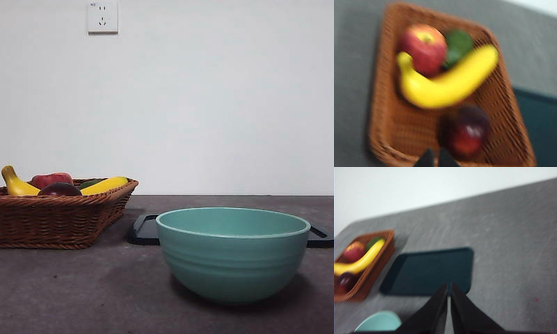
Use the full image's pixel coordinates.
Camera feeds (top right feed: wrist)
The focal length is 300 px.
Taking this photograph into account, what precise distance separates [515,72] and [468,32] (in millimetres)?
134

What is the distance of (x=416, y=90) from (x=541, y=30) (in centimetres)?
49.6

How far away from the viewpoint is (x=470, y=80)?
16.45 inches

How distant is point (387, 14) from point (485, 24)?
28.6 cm

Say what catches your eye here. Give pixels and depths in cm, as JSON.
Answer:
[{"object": "brown wicker basket", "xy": [385, 124], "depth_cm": 31.2}, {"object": "green fruit", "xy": [457, 45], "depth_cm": 45.3}, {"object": "red apple", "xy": [422, 47], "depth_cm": 39.4}, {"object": "yellow banana", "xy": [448, 84], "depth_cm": 39.7}, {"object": "dark maroon plum", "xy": [465, 129], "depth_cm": 34.4}]

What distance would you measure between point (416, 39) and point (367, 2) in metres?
0.197

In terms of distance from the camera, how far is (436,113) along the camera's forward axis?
414mm

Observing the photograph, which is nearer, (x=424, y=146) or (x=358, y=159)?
(x=358, y=159)

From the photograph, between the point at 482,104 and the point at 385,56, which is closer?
the point at 385,56

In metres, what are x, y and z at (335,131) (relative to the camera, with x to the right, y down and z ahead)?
(-0.127, 0.056, 0.343)

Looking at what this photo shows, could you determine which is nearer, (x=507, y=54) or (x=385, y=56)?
(x=385, y=56)

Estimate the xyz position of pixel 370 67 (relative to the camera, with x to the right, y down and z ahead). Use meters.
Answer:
(-0.110, -0.024, 0.435)

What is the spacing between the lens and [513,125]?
1.287ft

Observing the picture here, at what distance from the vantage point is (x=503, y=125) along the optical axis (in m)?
0.401

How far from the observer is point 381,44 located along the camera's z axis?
390 millimetres

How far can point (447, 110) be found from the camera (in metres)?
0.428

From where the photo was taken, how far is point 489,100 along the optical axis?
0.442 meters

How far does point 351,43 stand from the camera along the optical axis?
0.452m
